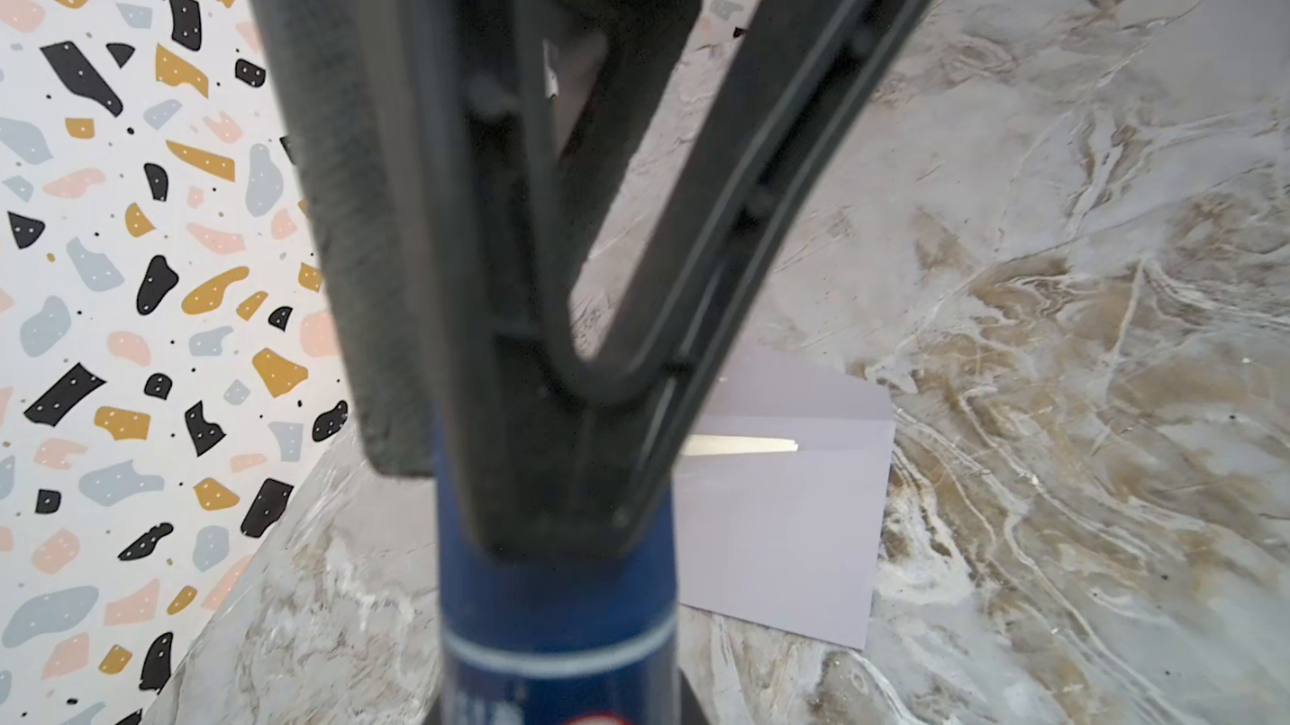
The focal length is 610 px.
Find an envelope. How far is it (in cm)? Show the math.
Position in the image: (776, 515)
Endpoints: (758, 622), (801, 362)
Size in pixels = √((801 − 758)² + (622 − 362)²) = 264 px
True size ≈ 14.4 cm
Depth = focal length × true size / size in pixels = 610 × 14.4 / 264 = 33.3 cm
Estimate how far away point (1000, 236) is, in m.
0.35
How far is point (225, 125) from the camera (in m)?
0.57
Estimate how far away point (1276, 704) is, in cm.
19.4
